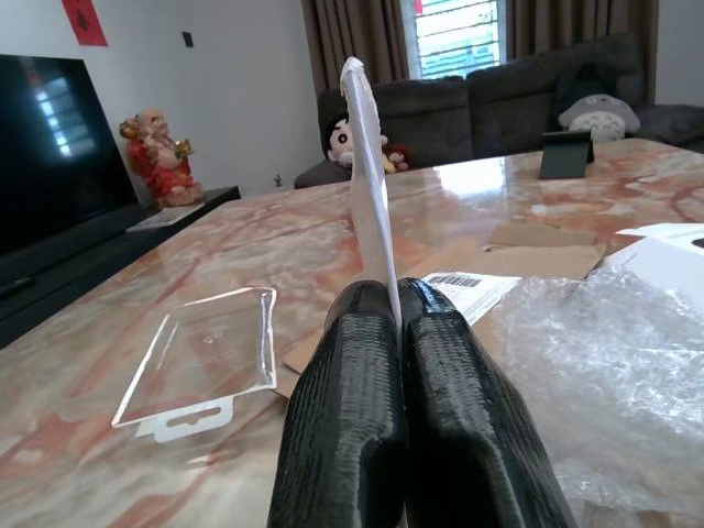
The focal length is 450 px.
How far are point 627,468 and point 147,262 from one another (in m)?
0.677

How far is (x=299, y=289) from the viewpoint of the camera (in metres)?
0.462

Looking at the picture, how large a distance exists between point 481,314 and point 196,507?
8.42 inches

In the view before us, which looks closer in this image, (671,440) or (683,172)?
(671,440)

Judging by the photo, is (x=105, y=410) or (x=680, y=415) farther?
(x=105, y=410)

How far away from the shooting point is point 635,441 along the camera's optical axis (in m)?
0.132

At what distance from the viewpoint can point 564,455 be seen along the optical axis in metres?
0.138

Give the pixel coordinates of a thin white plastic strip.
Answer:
[369,165]

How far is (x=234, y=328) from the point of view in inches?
15.87

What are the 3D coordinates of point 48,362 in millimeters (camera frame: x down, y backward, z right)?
(97, -433, -299)

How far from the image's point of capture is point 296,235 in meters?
0.648

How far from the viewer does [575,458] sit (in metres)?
0.136

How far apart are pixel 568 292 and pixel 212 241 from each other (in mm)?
633

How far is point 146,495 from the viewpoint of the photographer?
24.8 centimetres

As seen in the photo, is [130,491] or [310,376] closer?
[310,376]

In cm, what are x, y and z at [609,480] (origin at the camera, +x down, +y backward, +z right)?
(6.5, -13.3, 7.7)

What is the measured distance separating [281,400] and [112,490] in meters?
0.107

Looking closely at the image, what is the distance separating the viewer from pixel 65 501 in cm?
25.7
